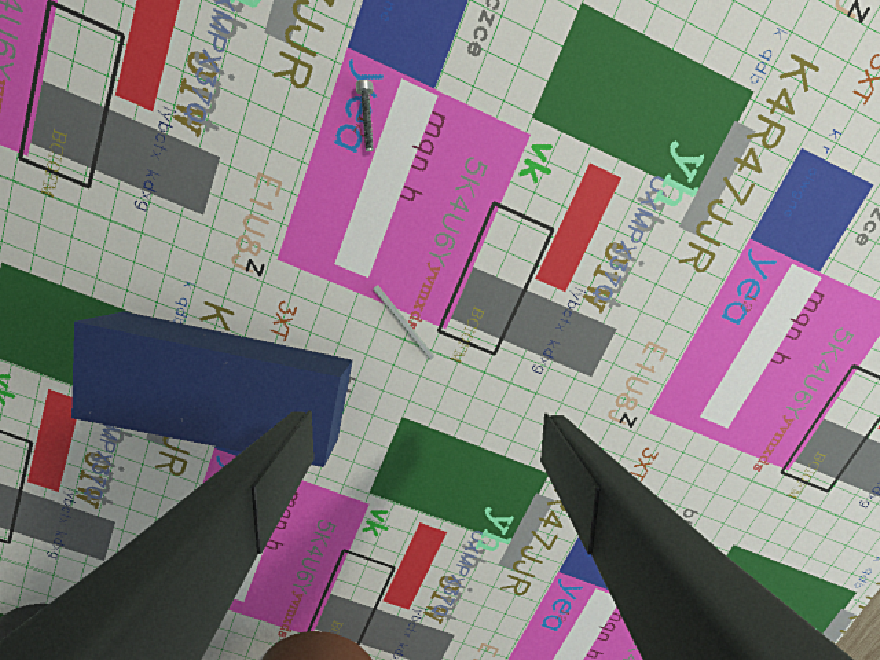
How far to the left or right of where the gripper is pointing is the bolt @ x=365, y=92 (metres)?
0.028 metres left
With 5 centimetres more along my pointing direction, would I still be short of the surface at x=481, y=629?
Yes
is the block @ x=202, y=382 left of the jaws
Yes
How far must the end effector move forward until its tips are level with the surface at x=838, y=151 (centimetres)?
About 8.4 centimetres
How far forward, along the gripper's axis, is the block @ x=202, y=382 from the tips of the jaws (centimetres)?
About 5.9 centimetres
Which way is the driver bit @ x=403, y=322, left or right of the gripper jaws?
Left
